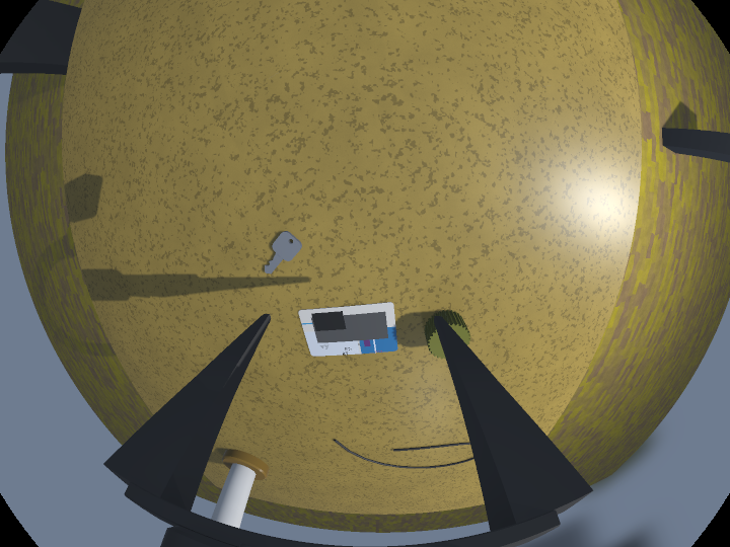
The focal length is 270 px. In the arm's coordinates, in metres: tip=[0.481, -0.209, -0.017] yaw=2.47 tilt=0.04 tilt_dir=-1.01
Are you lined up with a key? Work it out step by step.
Key: pixel (283, 250)
Going straight down, the gripper lands at: (359, 274)
Gap right in the picture ≈ -0.062 m
Gap up in the picture ≈ 0.020 m
Picture right, in the arm's axes = (cos(yaw), sin(yaw)) = (cos(2.47), sin(2.47)) = (-0.783, 0.622)
Picture up, in the arm's axes = (-sin(yaw), cos(yaw)) = (-0.622, -0.783)
Move = gap right × picture right + gap up × picture up = -0.062 × (-0.783, 0.622) + 0.020 × (-0.622, -0.783) = (0.036, -0.054) m
Goal = tip + move = (0.481, -0.209) + (0.036, -0.054) = (0.517, -0.263) m
Distance to move = √(0.036² + (-0.054)²) = 0.065 m
Lined up (within 0.02 m)? 0.065 ≥ 0.02, so no
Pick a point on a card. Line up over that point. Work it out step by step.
Card: pixel (350, 329)
Going straight down, the gripper lands at: (359, 274)
Gap right in the picture ≈ -0.008 m
Gap up in the picture ≈ -0.055 m
Picture right, in the arm's axes = (cos(yaw), sin(yaw)) = (cos(2.47), sin(2.47)) = (-0.783, 0.622)
Picture up, in the arm's axes = (-sin(yaw), cos(yaw)) = (-0.622, -0.783)
Move = gap right × picture right + gap up × picture up = -0.008 × (-0.783, 0.622) + (-0.055) × (-0.622, -0.783) = (0.040, 0.038) m
Goal = tip + move = (0.481, -0.209) + (0.040, 0.038) = (0.521, -0.171) m
Distance to move = √(0.040² + 0.038²) = 0.055 m
Lined up before moving (within 0.02 m)? 0.055 ≥ 0.02, so no
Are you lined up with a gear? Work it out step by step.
Gear: pixel (453, 322)
Going straight down, the gripper lands at: (359, 274)
Gap right in the picture ≈ 0.079 m
Gap up in the picture ≈ -0.033 m
Picture right, in the arm's axes = (cos(yaw), sin(yaw)) = (cos(2.47), sin(2.47)) = (-0.783, 0.622)
Picture up, in the arm's axes = (-sin(yaw), cos(yaw)) = (-0.622, -0.783)
Move = gap right × picture right + gap up × picture up = 0.079 × (-0.783, 0.622) + (-0.033) × (-0.622, -0.783) = (-0.041, 0.075) m
Goal = tip + move = (0.481, -0.209) + (-0.041, 0.075) = (0.440, -0.134) m
Distance to move = √((-0.041)² + 0.075²) = 0.085 m
Lined up (within 0.02 m)? 0.085 ≥ 0.02, so no
